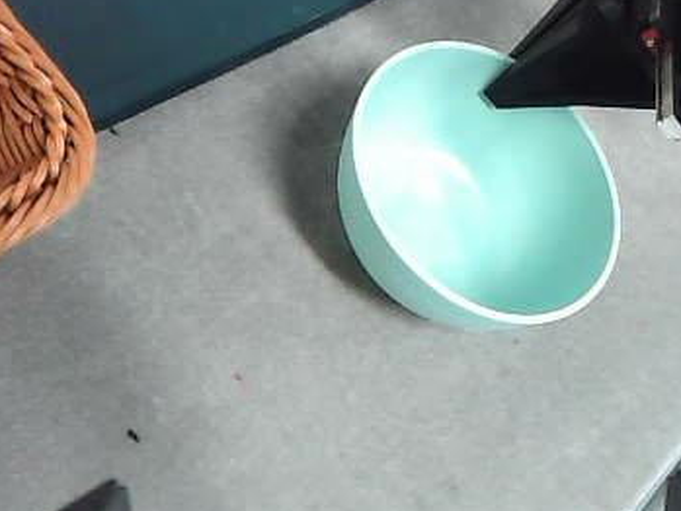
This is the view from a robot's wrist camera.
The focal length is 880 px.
how far apart the spot at pixel <326, 410> and the spot at pixel <137, 338>
Use m. No need to be exact. Reply in plain English.
Best guess: 0.08 meters.
Which lies at the greater depth: the spot at pixel <490, 207> or the spot at pixel <137, 338>? Reply in plain English.
The spot at pixel <490, 207>.
I want to know how far the spot at pixel <490, 207> is from the spot at pixel <356, 287>. Use m. No need to be exact. Reply in plain English.
Estimated: 0.08 meters.
Say which is more distant from the camera: the spot at pixel <203, 104> or the spot at pixel <118, 393>. Reply in plain English.
The spot at pixel <203, 104> lies farther out.
